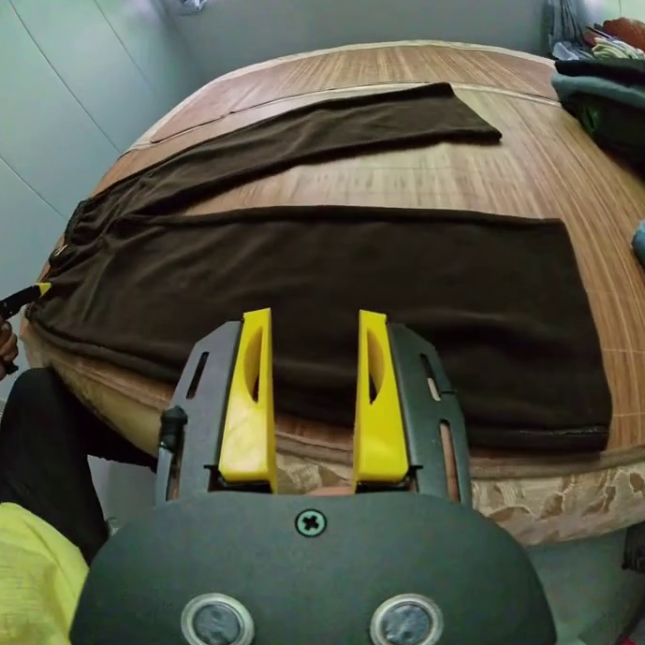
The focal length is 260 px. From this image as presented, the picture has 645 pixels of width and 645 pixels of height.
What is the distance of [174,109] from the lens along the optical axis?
0.95 m

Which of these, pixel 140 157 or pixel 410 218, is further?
pixel 140 157

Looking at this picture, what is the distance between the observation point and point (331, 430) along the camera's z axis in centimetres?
23.9

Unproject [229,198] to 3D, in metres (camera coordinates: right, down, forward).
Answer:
(-0.174, -0.234, 0.444)

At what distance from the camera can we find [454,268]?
282mm

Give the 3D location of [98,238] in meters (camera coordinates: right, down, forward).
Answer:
(-0.578, -0.219, 0.503)

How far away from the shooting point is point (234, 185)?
461mm

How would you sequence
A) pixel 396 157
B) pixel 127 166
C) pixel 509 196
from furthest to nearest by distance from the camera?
pixel 127 166, pixel 396 157, pixel 509 196

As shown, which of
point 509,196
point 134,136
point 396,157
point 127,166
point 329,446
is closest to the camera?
point 329,446

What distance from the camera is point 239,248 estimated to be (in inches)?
14.27

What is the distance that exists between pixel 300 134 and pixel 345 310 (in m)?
0.45

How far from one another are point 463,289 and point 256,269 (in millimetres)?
258

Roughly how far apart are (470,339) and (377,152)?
14.80 inches

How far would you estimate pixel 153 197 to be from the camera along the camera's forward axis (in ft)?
1.72

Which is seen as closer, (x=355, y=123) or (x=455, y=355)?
(x=455, y=355)

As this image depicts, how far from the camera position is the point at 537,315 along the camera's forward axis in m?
0.24

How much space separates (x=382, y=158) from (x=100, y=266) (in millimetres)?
635

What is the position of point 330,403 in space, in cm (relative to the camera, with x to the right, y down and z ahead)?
(0.9, 7.9, 24.7)

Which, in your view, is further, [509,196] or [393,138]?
[393,138]

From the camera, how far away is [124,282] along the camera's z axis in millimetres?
400

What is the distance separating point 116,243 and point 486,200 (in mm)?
719

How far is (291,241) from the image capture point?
0.35 m

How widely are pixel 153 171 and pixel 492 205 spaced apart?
0.85 m
